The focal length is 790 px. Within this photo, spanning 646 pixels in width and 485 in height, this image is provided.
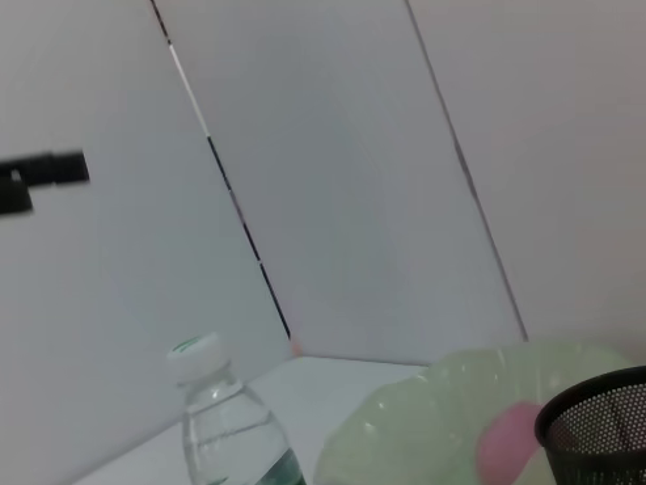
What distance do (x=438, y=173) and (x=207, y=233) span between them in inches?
14.67

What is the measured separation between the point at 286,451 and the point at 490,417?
0.19m

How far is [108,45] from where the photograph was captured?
0.90 meters

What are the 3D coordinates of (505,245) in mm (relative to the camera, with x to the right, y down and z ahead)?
(148, 3, 645)

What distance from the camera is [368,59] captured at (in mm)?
686

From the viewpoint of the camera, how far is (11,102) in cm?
84.6

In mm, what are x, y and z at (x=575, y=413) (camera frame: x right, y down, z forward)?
(123, 83, 387)

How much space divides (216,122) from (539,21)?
1.575 feet

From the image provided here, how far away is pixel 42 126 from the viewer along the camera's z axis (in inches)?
33.93

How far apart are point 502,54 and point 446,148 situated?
105mm

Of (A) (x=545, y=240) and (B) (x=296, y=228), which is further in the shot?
(B) (x=296, y=228)

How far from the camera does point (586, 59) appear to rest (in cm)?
51.9

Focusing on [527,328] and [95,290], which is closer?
[527,328]

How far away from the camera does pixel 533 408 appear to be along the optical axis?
505mm

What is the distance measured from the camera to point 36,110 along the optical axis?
0.86 m

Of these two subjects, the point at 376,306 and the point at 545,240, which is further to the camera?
the point at 376,306

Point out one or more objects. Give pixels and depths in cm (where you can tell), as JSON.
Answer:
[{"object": "bottle", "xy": [237, 459], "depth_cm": 44.0}, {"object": "pen holder", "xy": [637, 446]}, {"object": "plate", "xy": [430, 433], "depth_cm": 59.0}]

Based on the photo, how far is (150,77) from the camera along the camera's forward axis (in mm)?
927
